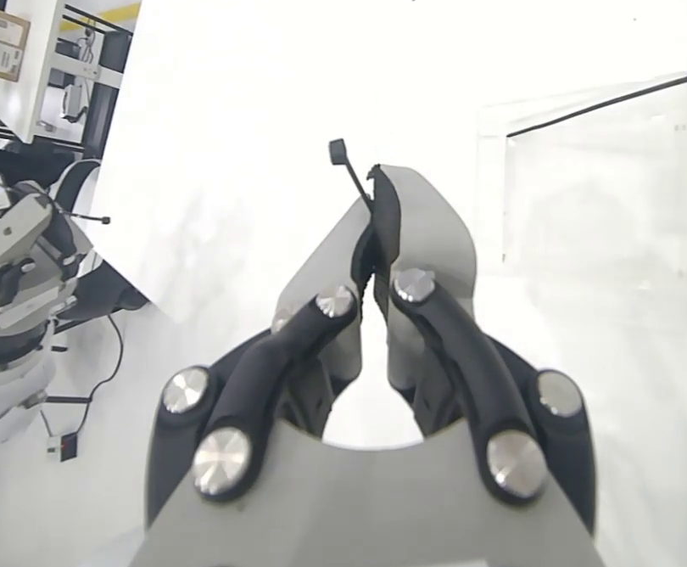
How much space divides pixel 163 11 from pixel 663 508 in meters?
0.73

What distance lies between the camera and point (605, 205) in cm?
18.5

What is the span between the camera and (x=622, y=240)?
18.2 centimetres

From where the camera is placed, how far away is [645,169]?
0.17 meters

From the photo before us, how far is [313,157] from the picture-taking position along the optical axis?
0.33 m

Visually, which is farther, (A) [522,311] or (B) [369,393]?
(B) [369,393]

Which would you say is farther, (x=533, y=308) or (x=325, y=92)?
(x=325, y=92)

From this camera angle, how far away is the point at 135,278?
548mm

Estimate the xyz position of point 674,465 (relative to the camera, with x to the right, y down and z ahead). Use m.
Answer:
(0.153, 0.081, 0.181)

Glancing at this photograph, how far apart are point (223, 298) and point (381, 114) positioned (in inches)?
9.85

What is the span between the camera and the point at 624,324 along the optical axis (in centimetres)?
18.7

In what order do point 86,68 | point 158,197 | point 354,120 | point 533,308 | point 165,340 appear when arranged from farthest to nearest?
point 165,340
point 86,68
point 158,197
point 354,120
point 533,308

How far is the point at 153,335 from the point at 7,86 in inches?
47.21

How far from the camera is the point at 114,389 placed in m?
2.31

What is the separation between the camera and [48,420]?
2.88 metres

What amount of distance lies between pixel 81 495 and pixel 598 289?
301.6cm

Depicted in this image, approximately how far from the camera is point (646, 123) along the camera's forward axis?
16.8 centimetres

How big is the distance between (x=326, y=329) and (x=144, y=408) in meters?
2.28

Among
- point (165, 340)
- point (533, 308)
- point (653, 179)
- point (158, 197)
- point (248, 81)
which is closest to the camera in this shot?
point (653, 179)

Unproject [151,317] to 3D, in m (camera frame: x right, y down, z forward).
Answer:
(-0.909, 0.134, 2.027)

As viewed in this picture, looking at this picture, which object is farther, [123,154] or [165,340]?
[165,340]

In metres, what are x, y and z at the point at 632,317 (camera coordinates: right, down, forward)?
(0.146, 0.016, 0.184)

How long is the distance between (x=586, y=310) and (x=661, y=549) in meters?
0.11
